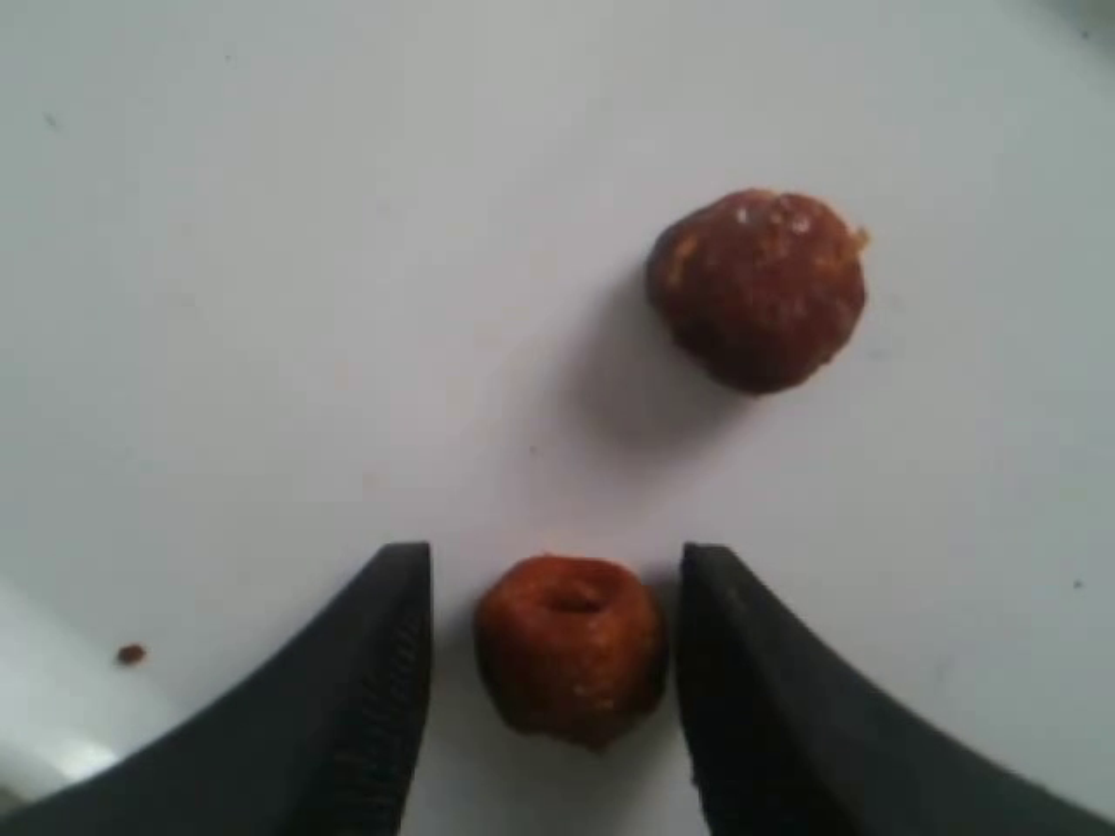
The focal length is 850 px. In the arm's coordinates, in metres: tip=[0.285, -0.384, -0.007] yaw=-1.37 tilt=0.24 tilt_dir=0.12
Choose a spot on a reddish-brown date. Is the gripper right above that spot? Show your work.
Reddish-brown date: pixel (574, 650)
Where the gripper would land: (565, 606)
Error right in the picture: about 0.001 m
Error up in the picture: about 0.000 m
Picture right, in the arm's axes = (cos(yaw), sin(yaw)) = (cos(-1.37), sin(-1.37)) = (0.199, -0.980)
Picture up, in the arm's axes = (-sin(yaw), cos(yaw)) = (0.980, 0.199)
Move = error right * picture right + error up * picture up = 0.001 * (0.199, -0.980) + 0.000 * (0.980, 0.199) = (0.000, -0.001) m
Target = tip + move = (0.285, -0.384) + (0.000, -0.001) = (0.285, -0.385) m
Distance to move = sqrt(0.000^2 + (-0.001)^2) = 0.001 m
Lined up (within 0.02 m)? 0.001 < 0.02, so yes
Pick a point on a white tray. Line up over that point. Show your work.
White tray: pixel (263, 262)
Where the gripper would land: (565, 606)
Error right in the picture: about -0.044 m
Error up in the picture: about 0.048 m
Picture right, in the arm's axes = (cos(yaw), sin(yaw)) = (cos(-1.37), sin(-1.37)) = (0.199, -0.980)
Picture up, in the arm's axes = (-sin(yaw), cos(yaw)) = (0.980, 0.199)
Move = error right * picture right + error up * picture up = -0.044 * (0.199, -0.980) + 0.048 * (0.980, 0.199) = (0.038, 0.053) m
Target = tip + move = (0.285, -0.384) + (0.038, 0.053) = (0.323, -0.331) m
Distance to move = sqrt(0.038^2 + 0.053^2) = 0.065 m
Lined up already (within 0.02 m)? 0.065 >= 0.02, so no
